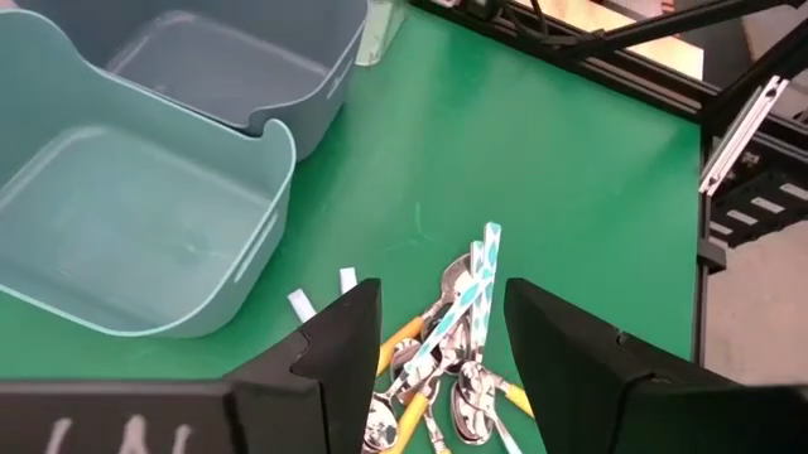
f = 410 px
Image vertical correction to aim the gripper at the spoons near (445,331) = Down.
tool tip to the spoons near (445,331) along axis = 8.4 inches.
